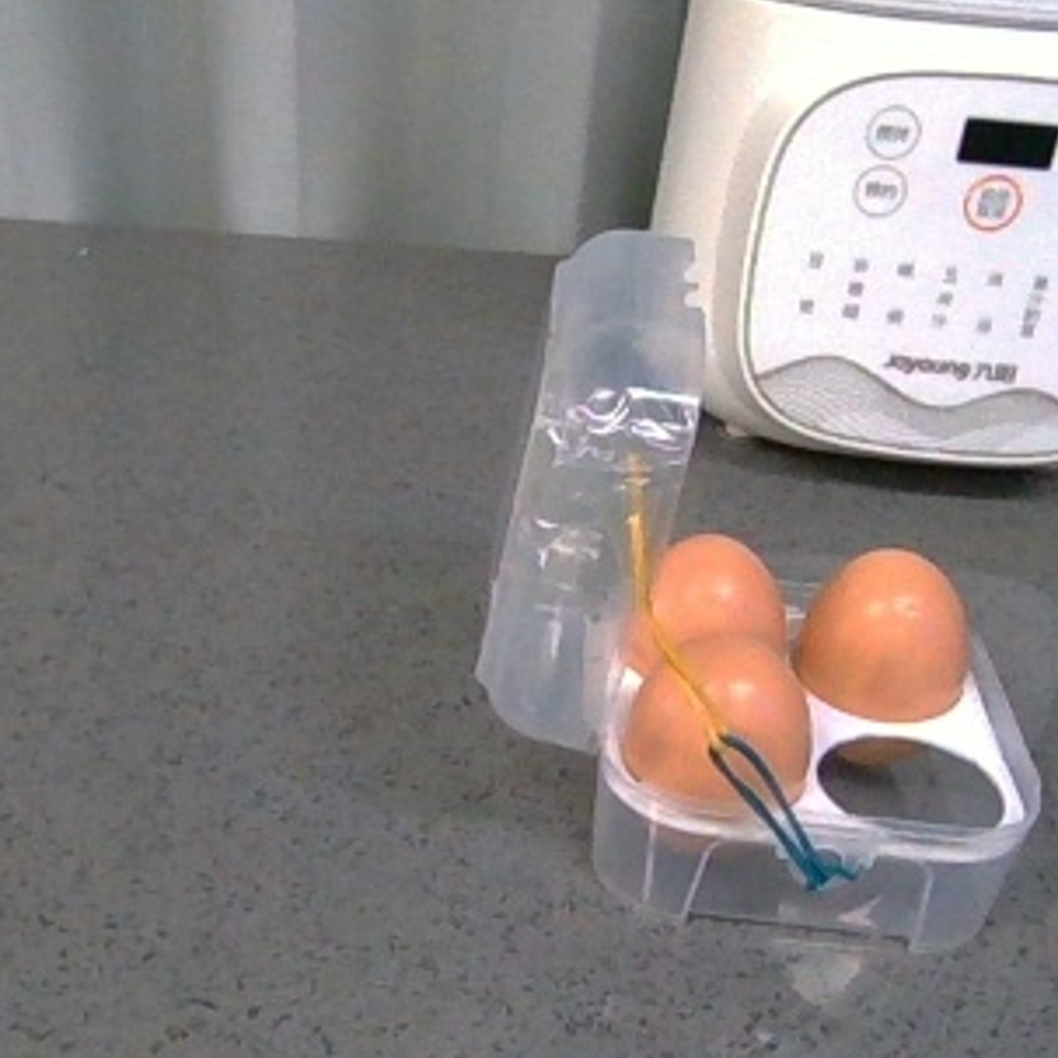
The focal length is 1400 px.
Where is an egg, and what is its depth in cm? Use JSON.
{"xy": [885, 640], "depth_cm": 34.0}
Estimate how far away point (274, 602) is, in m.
0.438
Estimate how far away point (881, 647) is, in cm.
34.0
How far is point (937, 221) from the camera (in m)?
0.469
